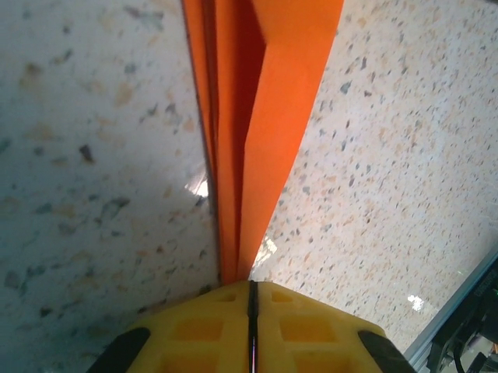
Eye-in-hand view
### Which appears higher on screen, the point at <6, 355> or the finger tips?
the finger tips

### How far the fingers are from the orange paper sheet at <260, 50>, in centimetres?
6.9 cm

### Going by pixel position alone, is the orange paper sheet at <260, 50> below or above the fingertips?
above

